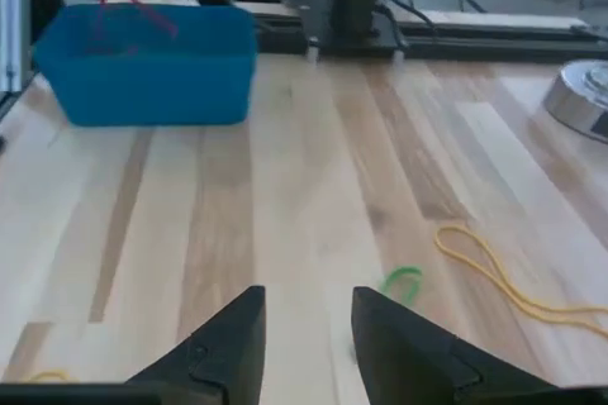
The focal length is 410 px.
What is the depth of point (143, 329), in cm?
23.8
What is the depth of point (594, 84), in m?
0.418
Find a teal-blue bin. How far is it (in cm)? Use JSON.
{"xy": [133, 74], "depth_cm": 34.1}
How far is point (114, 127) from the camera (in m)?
0.378
